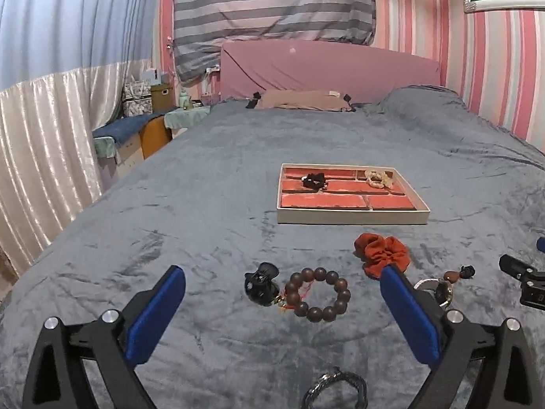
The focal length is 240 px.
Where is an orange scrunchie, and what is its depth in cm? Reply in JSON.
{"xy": [383, 254], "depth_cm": 34.9}
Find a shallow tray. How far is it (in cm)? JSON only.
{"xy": [353, 217], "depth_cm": 46.5}
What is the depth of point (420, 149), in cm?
94.2
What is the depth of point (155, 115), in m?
1.802
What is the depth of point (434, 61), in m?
1.693
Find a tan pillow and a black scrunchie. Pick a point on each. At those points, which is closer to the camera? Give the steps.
Tan pillow: pixel (300, 100), depth ≈ 170.4 cm
Black scrunchie: pixel (314, 181), depth ≈ 63.8 cm
Compare the depths: 63.8 < 170.4
Closer: black scrunchie
